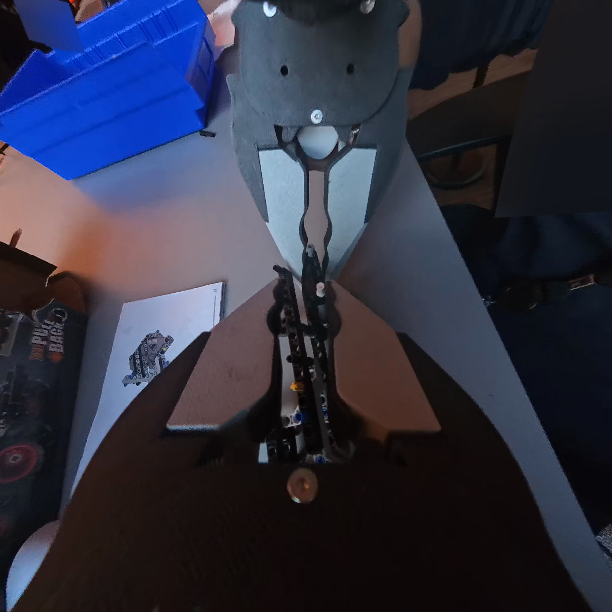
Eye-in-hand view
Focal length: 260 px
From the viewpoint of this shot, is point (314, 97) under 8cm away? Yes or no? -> no
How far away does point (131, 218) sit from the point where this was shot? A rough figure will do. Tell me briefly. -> The camera is 34cm from point (131, 218).
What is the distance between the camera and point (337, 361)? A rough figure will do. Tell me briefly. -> About 8cm.
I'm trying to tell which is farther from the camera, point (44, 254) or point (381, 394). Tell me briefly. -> Point (44, 254) lies farther out.
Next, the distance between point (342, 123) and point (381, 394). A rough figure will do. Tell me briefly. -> Just about 13cm.
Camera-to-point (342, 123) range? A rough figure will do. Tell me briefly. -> Somewhere near 13cm.
